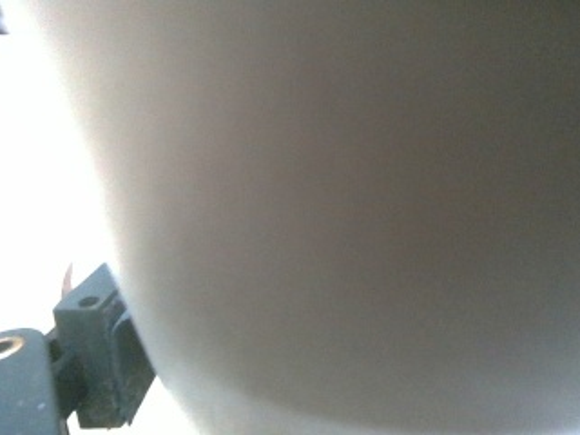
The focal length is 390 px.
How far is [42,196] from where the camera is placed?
28.2cm

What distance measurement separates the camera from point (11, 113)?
0.330 meters

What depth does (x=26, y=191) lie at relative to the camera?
0.921 ft

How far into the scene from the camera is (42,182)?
29.2cm

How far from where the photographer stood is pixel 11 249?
247mm

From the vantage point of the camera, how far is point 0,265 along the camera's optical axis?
238mm

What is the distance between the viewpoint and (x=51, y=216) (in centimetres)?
27.3

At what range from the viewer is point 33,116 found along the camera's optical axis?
1.102 ft

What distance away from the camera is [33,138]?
0.318 meters

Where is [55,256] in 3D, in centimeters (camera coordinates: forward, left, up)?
(25.3, 14.7, -2.4)
